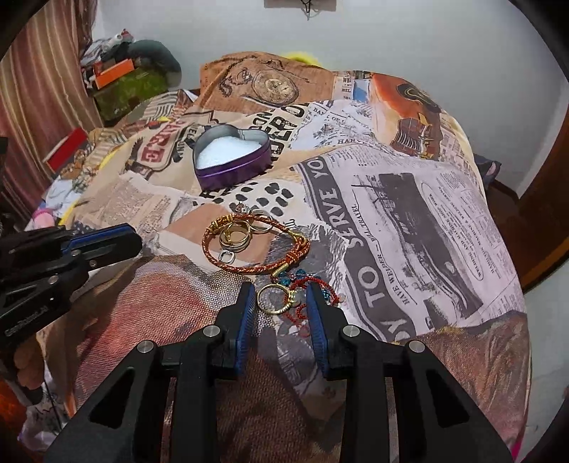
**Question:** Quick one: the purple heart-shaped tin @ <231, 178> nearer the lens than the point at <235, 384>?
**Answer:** no

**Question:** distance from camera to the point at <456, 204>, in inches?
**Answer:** Maybe 8.0 in.

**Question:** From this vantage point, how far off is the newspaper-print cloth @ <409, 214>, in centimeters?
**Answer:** Its depth is about 19.2 cm.

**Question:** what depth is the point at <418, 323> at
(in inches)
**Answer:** Roughly 4.2 in from the viewpoint.

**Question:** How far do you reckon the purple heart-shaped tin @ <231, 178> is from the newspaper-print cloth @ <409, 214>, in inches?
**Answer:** Somewhere around 7.8 in.

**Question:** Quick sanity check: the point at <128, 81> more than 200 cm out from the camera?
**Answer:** no

